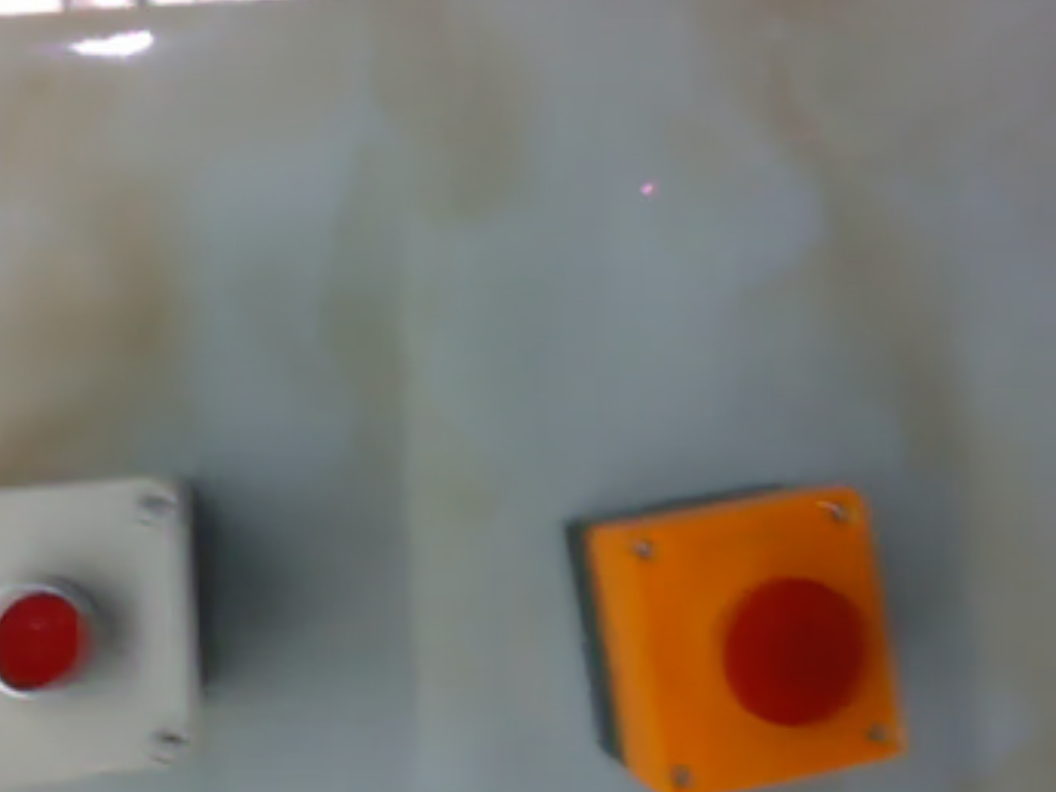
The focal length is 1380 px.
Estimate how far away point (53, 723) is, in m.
0.339
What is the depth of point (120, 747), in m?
0.341
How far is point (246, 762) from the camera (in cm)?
42.7
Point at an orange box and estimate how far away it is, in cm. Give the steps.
Pixel: (733, 594)
Edge pixels: (713, 500), (761, 784)
Apparent size = sqrt((761 - 713)^2 + (784 - 500)^2) = 288 px
True size: about 8.1 cm
Distance = focal length * true size / apparent size = 1380 * 8.1 / 288 = 38.8 cm
